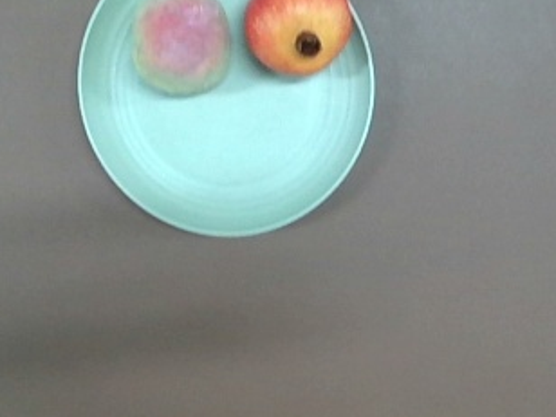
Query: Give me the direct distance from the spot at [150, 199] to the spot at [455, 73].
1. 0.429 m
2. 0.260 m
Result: 2
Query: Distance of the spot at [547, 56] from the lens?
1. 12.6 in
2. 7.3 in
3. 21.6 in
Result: 3
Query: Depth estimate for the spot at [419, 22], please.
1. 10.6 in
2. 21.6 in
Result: 2
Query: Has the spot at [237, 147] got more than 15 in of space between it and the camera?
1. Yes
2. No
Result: 1
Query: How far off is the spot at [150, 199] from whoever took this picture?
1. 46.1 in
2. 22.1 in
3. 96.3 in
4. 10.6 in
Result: 2
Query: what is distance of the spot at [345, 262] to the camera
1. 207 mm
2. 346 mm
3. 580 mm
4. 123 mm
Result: 3
